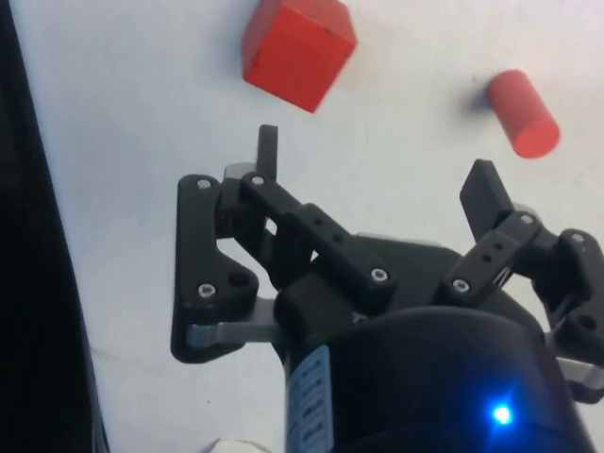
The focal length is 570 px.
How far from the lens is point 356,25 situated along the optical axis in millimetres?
362

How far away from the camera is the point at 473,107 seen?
408 millimetres

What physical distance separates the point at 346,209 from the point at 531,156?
0.500ft

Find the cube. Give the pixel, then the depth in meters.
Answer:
[297,49], 0.316 meters

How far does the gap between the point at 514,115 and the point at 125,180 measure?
278 mm

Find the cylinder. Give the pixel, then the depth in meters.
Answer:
(524, 112), 0.359 meters

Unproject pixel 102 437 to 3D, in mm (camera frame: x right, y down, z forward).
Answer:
(-242, 241, 695)

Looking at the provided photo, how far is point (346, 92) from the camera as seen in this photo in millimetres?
394

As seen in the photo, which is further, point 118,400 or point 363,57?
point 118,400

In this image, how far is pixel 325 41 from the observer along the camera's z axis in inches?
12.35

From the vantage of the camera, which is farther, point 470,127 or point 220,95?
point 470,127

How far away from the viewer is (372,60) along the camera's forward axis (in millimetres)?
379

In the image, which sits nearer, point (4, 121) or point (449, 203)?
point (4, 121)

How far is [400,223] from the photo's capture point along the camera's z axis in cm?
48.3

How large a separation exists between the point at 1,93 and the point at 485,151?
0.340 meters

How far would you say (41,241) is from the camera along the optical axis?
47.2 cm

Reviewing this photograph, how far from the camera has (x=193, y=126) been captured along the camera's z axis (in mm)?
406

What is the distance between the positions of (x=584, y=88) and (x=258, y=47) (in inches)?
9.33

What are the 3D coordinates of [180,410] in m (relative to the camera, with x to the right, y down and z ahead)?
(-0.143, 0.201, 0.668)
